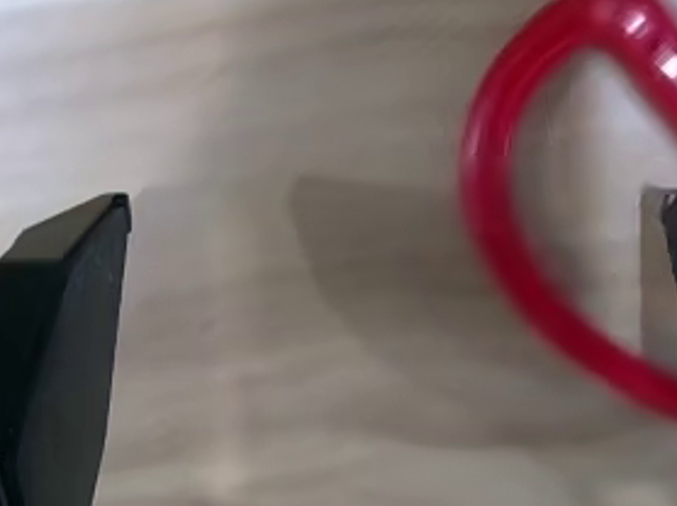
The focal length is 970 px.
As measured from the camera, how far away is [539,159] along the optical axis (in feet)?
0.460

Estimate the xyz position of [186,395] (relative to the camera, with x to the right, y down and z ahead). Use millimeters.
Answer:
(-26, 24, 160)

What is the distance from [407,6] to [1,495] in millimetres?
92

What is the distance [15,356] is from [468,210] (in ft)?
0.237

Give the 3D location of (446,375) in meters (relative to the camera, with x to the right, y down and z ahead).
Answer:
(0.017, 0.019, 0.149)

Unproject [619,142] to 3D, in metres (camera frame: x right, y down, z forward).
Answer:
(0.041, -0.016, 0.137)

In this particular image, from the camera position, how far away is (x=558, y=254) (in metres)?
0.142

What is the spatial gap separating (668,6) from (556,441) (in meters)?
0.067

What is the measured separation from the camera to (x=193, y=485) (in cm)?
16.3

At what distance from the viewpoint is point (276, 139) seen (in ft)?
0.491

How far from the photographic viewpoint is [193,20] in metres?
0.150

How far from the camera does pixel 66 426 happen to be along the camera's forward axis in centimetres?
9.6

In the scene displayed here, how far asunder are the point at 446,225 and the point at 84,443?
6.5cm

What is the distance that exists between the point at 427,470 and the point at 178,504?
4.4 centimetres

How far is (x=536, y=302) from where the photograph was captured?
0.457 ft

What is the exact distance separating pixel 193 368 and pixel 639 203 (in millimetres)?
76

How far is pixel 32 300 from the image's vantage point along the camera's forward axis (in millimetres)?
95

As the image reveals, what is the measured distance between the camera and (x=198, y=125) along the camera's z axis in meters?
0.152
